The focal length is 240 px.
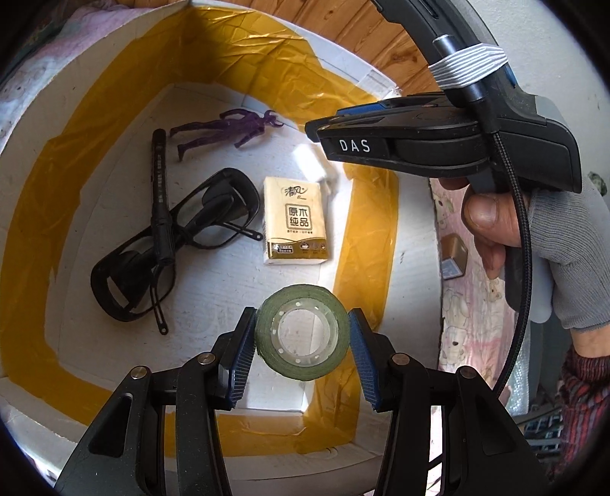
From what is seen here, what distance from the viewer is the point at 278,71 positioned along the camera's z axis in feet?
0.596

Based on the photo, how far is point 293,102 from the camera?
217 millimetres

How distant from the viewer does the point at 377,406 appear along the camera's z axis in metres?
0.065

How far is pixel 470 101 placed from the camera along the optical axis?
0.173ft

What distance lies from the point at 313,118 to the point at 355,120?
0.167 meters

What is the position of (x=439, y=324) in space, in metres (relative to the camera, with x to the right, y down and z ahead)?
(0.069, 0.036, 0.100)

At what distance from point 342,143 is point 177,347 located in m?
0.169

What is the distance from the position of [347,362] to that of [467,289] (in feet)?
1.149

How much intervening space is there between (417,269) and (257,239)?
123 mm

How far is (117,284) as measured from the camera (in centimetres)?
11.7

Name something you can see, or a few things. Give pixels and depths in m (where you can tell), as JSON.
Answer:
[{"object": "black pen", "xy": [160, 191], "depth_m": 0.142}, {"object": "tissue pack", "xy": [296, 225], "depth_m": 0.190}, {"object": "small brown cube", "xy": [454, 254], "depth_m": 0.279}, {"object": "green tape roll", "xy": [267, 336], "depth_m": 0.105}, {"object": "box", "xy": [114, 126]}, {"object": "black glasses", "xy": [229, 176]}]

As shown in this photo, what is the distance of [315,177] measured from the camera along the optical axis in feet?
0.772

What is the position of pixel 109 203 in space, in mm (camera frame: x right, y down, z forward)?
(-158, -40, 143)

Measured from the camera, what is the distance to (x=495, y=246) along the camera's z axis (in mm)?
101

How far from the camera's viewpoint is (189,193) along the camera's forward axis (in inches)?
7.10

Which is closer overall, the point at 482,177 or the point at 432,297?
the point at 482,177

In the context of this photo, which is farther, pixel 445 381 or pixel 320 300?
pixel 320 300

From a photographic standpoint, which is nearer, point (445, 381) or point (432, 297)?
point (445, 381)
